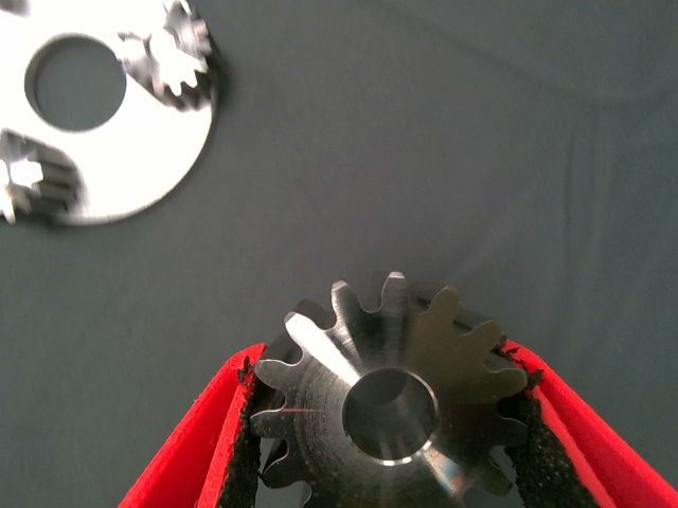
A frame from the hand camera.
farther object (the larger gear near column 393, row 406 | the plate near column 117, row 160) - the plate
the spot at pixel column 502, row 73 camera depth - 234 mm
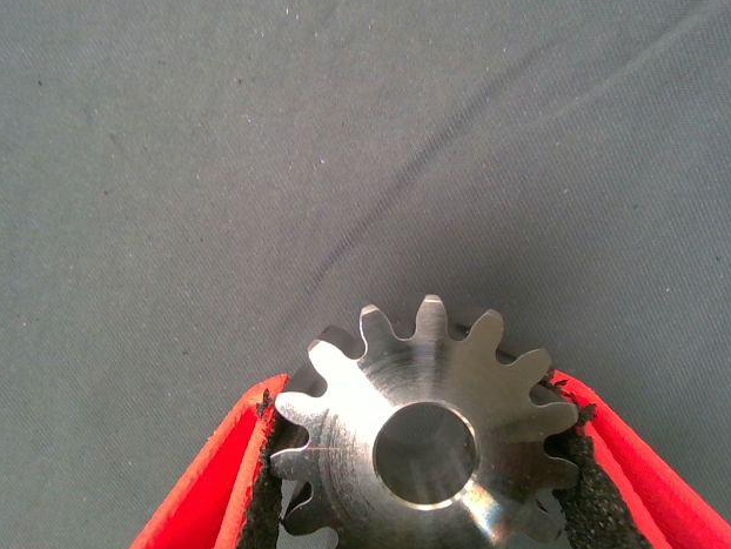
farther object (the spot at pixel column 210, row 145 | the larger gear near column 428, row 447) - the spot at pixel column 210, row 145
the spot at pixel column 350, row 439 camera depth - 71 mm
